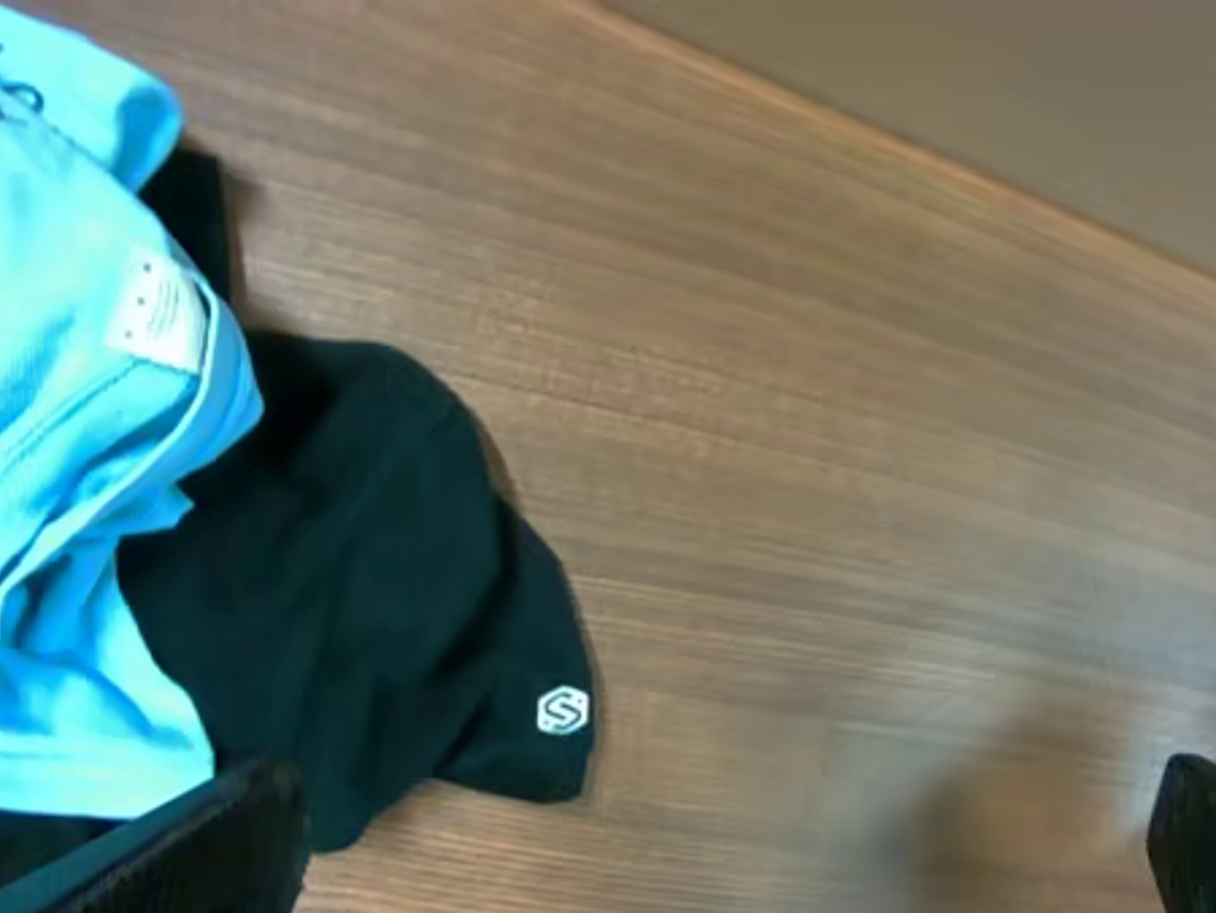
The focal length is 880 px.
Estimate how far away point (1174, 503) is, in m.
0.454
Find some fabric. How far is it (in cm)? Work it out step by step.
Pixel: (60, 360)
Edges: (64, 139), (64, 811)
Size in pixels = 811 - 139 = 672 px
Actual size ≈ 18.0 cm
Depth = focal length * actual size / size in pixels = 880 * 18.0 / 672 = 23.6 cm
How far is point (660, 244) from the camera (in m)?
0.379
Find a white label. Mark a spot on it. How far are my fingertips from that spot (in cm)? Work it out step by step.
Where the fingertips would meet: at (726, 798), depth ≈ 9.5 cm
White label: at (155, 333), depth ≈ 22.7 cm
Forward = object depth - fingertip depth = 22.7 - 9.5 = 13.2 cm
Right of the fingertips ≈ -15.0 cm
Down from the fingertips ≈ -7.4 cm
Total distance = sqrt(forward^2 + right^2 + down^2) = sqrt(13.2^2 + (-15.0)^2 + (-7.4)^2) = 21.3 cm
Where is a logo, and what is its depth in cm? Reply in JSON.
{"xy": [563, 703], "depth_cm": 31.5}
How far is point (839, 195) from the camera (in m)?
0.415
